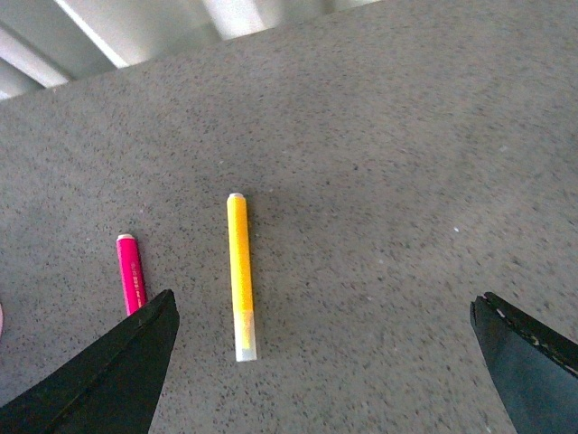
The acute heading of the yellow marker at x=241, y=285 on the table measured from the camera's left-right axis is 84 degrees.
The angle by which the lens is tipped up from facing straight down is 25 degrees.
